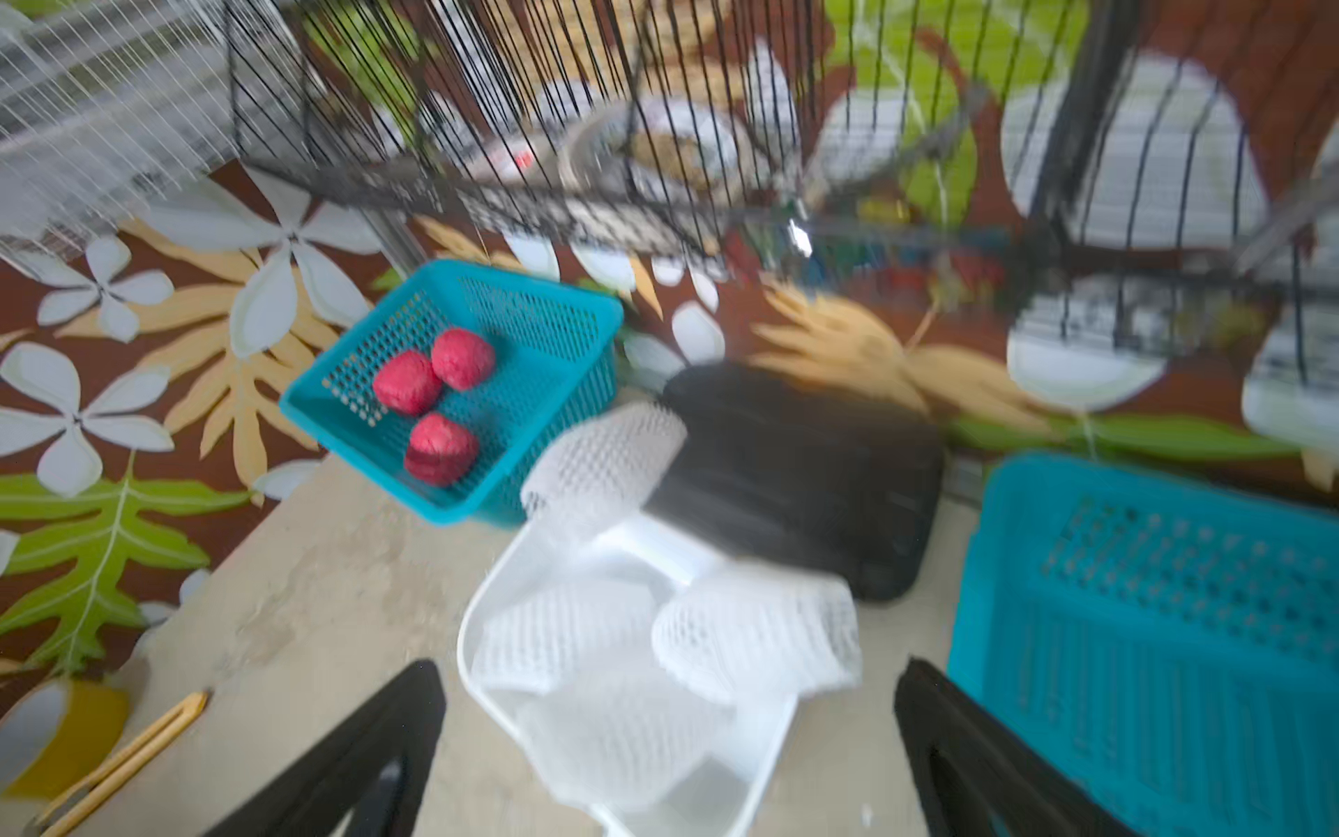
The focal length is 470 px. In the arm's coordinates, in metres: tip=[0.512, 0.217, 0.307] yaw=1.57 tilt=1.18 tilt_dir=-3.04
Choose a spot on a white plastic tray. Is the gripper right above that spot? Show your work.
White plastic tray: at (644, 550)
Spot straight below the gripper: (761, 789)
Offset right in the image ~ -0.087 m
Offset up in the image ~ 0.163 m
Image right, in the arm's axes = (cos(yaw), sin(yaw)) = (cos(1.57), sin(1.57)) = (0.001, 1.000)
Image up, in the arm's axes = (-sin(yaw), cos(yaw)) = (-1.000, 0.001)
Move = offset right * image right + offset up * image up = -0.087 * (0.001, 1.000) + 0.163 * (-1.000, 0.001) = (-0.163, -0.087) m
New position = tip + move = (0.512, 0.217) + (-0.163, -0.087) = (0.349, 0.130) m
Length of the move = sqrt((-0.163)**2 + (-0.087)**2) = 0.185 m
Lined up (within 0.02 m)? 0.185 >= 0.02, so no
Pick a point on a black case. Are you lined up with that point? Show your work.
Black case: at (802, 478)
Spot straight below the gripper: (761, 789)
Offset right in the image ~ 0.054 m
Offset up in the image ~ 0.180 m
Image right, in the arm's axes = (cos(yaw), sin(yaw)) = (cos(1.57), sin(1.57)) = (0.001, 1.000)
Image up, in the arm's axes = (-sin(yaw), cos(yaw)) = (-1.000, 0.001)
Move = offset right * image right + offset up * image up = 0.054 * (0.001, 1.000) + 0.180 * (-1.000, 0.001) = (-0.180, 0.054) m
New position = tip + move = (0.512, 0.217) + (-0.180, 0.054) = (0.332, 0.271) m
Length of the move = sqrt((-0.180)**2 + 0.054**2) = 0.188 m
Lined up (within 0.02 m)? 0.188 >= 0.02, so no
